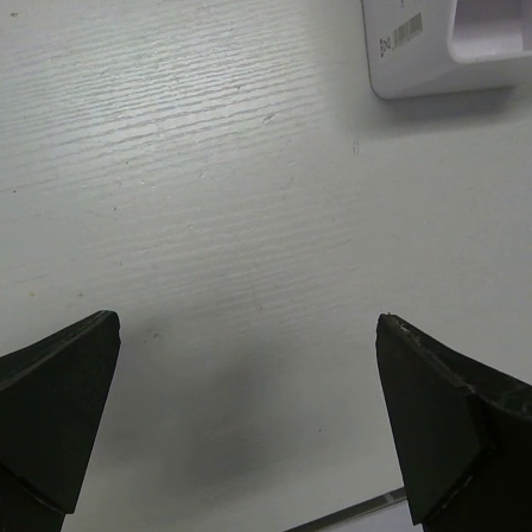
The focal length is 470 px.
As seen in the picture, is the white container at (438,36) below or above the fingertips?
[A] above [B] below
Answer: A
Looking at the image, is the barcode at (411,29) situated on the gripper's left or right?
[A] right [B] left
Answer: A
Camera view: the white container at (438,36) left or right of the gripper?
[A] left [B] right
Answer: B
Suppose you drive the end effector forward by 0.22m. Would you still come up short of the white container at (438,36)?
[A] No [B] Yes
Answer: A
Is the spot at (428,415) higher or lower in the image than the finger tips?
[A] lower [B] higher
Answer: A
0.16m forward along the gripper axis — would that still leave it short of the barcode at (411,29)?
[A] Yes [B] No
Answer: B
